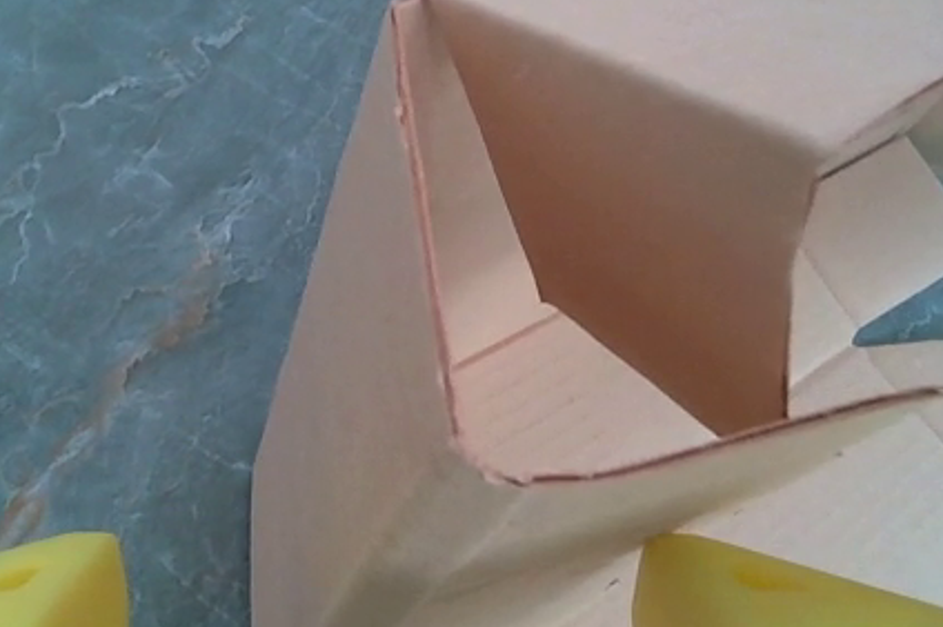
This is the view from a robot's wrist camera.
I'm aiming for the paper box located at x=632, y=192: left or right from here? right
